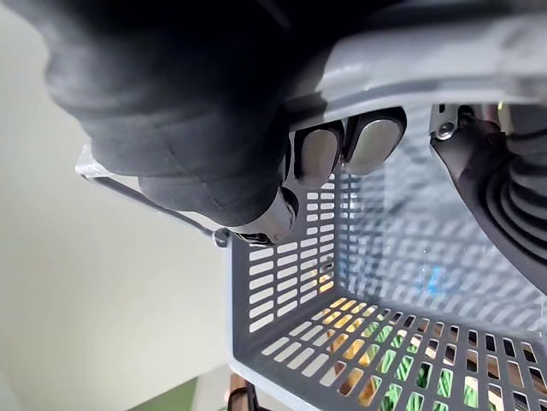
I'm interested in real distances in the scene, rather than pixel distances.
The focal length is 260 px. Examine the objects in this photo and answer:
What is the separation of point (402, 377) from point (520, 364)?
9.7 centimetres

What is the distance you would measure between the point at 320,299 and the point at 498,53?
12.18 inches

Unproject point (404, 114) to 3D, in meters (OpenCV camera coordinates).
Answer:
(0.047, -0.034, 0.087)

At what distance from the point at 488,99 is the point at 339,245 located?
12.01 inches

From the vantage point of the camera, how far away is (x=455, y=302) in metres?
0.28

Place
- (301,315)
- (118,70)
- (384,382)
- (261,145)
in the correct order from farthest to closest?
(301,315) → (384,382) → (261,145) → (118,70)

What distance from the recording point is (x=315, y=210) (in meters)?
0.33

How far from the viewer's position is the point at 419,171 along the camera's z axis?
0.961ft

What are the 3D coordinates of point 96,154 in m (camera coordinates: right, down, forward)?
(-0.043, -0.015, 0.066)

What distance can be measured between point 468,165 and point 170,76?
172 mm

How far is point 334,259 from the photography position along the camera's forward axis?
357 mm

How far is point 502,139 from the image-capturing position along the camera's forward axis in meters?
0.14

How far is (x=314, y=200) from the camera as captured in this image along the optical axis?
33.2cm

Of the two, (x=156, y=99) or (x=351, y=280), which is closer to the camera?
(x=156, y=99)

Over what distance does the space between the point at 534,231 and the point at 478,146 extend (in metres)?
0.08

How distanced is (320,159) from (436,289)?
0.915 feet

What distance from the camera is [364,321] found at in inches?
11.84

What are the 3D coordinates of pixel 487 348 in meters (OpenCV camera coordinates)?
(0.216, 0.130, 0.247)

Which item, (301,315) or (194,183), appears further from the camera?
(301,315)

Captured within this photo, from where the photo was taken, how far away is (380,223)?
1.062 feet

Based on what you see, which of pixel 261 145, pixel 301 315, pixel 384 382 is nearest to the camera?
pixel 261 145

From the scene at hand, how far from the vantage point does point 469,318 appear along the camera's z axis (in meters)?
0.27

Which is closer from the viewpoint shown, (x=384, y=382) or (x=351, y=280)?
(x=384, y=382)
